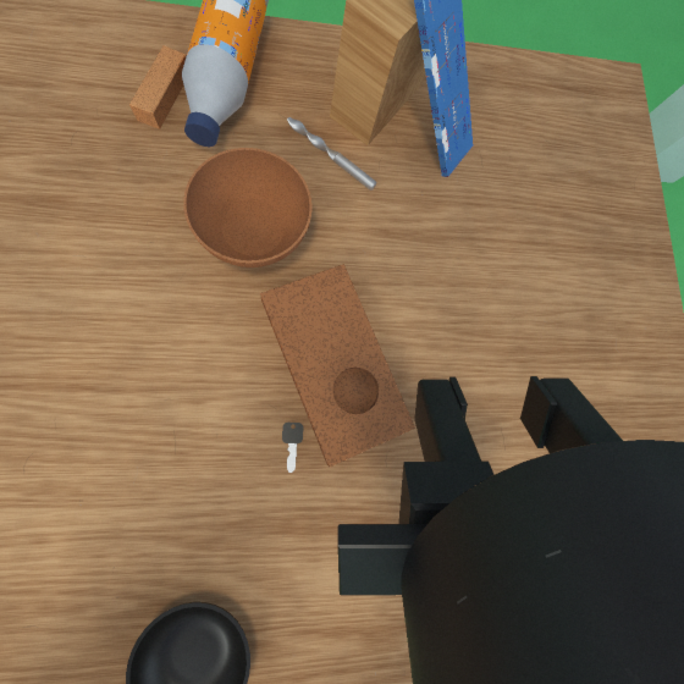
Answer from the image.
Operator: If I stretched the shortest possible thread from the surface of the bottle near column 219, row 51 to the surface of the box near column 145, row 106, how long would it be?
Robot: Roughly 0.3 in.
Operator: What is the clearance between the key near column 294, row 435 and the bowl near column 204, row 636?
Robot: Roughly 4.4 in.
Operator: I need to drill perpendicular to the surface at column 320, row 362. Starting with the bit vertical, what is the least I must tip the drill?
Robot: Roughly 0 deg.
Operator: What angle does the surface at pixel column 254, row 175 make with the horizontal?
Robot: Roughly 58 deg.
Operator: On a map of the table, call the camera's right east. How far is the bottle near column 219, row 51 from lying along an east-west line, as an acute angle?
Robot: Roughly 81 deg.
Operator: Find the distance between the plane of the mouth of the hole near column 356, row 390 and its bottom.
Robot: Roughly 0.4 in.
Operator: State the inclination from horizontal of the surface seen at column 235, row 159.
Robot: Roughly 80 deg.
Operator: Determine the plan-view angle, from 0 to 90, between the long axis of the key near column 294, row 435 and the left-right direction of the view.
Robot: Roughly 88 deg.
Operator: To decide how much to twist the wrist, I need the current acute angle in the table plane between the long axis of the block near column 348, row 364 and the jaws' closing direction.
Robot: Roughly 68 deg.
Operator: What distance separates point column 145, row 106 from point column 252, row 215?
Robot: Roughly 5.6 in.
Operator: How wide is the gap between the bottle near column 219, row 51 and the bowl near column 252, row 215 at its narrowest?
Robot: Roughly 1.1 in.
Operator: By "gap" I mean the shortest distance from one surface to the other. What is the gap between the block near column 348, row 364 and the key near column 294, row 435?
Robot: Roughly 0.3 in.
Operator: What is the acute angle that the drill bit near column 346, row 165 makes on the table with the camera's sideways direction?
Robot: Roughly 38 deg.
